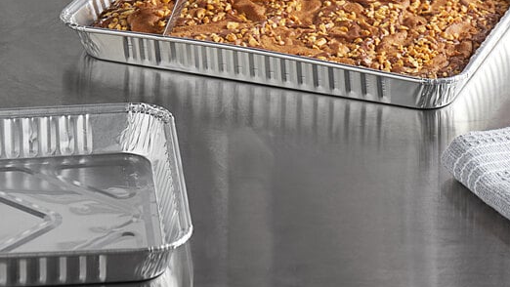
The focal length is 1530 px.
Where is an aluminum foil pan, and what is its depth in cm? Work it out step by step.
Pixel: (291, 63)
Endpoints: (61, 17), (506, 28)
Apparent size = √((506 − 61)² + (28 − 17)²) = 445 px
Real size ≈ 34.5 cm
Distance = focal length × real size ÷ apparent size = 1530 × 34.5 ÷ 445 = 118.6 cm
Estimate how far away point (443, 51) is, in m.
1.197
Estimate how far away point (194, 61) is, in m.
1.174
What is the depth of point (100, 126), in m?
1.091
